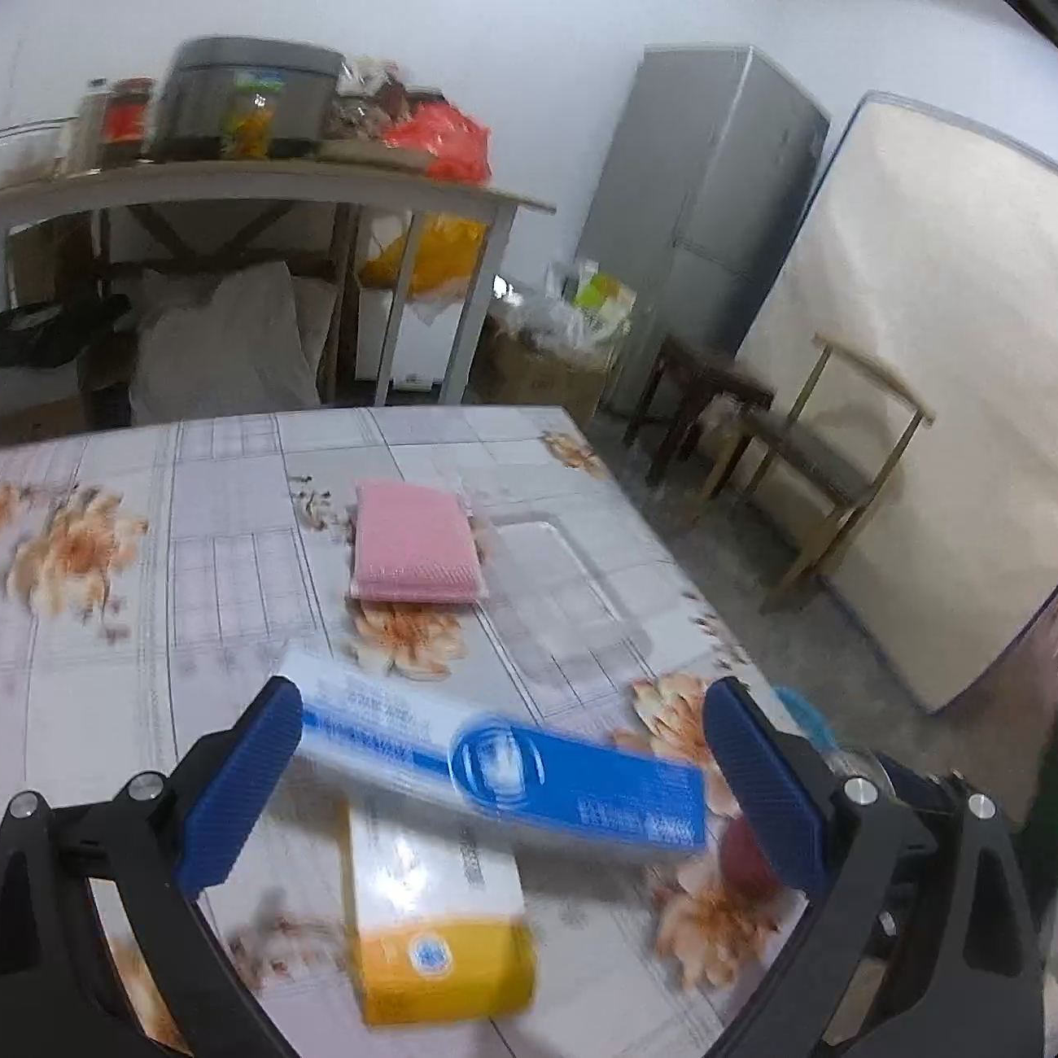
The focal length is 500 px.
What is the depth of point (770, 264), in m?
1.492
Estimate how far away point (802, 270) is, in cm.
135.6
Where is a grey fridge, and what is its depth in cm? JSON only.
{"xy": [706, 177], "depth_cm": 122.0}
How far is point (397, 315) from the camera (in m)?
1.161
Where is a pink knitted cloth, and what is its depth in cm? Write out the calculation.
Position in the image: (417, 553)
Endpoints: (356, 540), (473, 543)
Span in pixels = √((473 - 356)² + (543 - 540)²) = 117 px
True span ≈ 7.7 cm
Depth = focal length · true span / span in pixels = 500 · 7.7 / 117 = 32.9 cm
